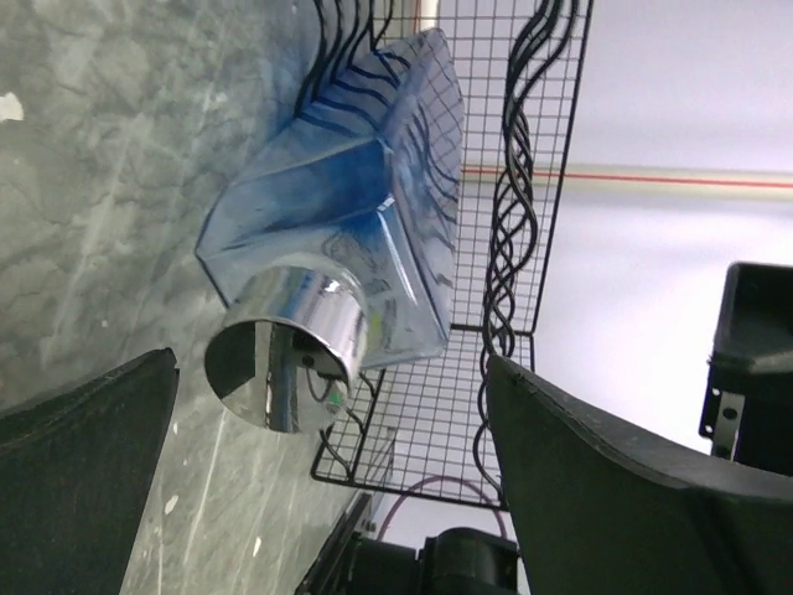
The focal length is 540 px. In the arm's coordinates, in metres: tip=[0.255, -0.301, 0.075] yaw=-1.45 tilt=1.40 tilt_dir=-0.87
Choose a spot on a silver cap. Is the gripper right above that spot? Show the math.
Silver cap: at (283, 372)
Where the gripper would land: (328, 363)
Error right in the picture ≈ -0.030 m
Error up in the picture ≈ 0.011 m
Picture right, in the arm's axes = (cos(yaw), sin(yaw)) = (cos(-1.45), sin(-1.45)) = (0.121, -0.993)
Picture up, in the arm's axes = (-sin(yaw), cos(yaw)) = (0.993, 0.121)
Move = error right × picture right + error up × picture up = -0.030 × (0.121, -0.993) + 0.011 × (0.993, 0.121) = (0.007, 0.031) m
Goal = tip + move = (0.255, -0.301) + (0.007, 0.031) = (0.262, -0.270) m
Distance to move = √(0.007² + 0.031²) = 0.032 m
Lined up (within 0.02 m)? 0.032 ≥ 0.02, so no
